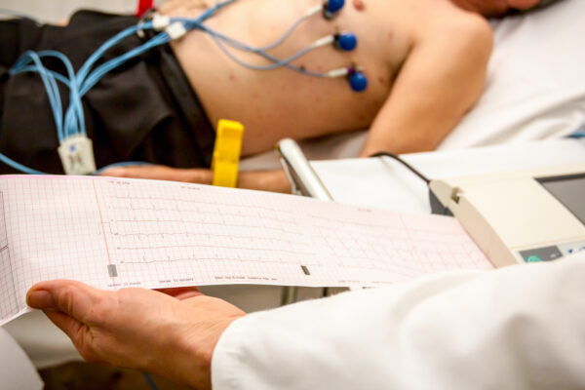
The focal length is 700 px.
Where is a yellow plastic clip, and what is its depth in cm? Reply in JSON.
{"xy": [227, 153], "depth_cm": 117.6}
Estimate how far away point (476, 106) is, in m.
1.353
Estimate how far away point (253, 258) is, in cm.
86.1
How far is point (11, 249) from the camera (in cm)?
78.9
